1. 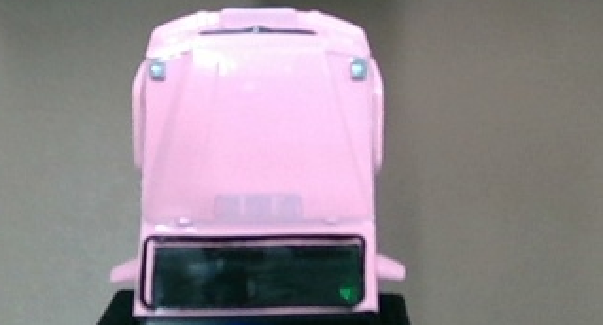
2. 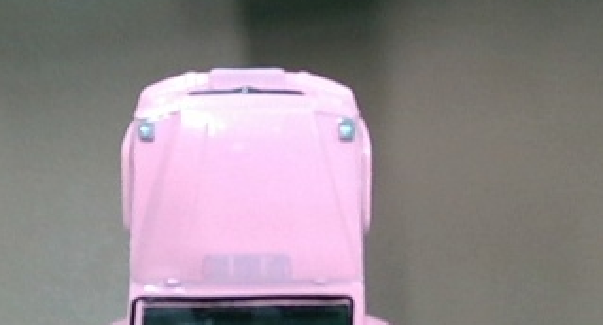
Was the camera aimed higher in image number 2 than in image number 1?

yes

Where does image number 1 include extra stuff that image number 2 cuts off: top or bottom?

bottom

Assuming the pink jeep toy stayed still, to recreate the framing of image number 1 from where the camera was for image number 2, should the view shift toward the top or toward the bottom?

toward the bottom

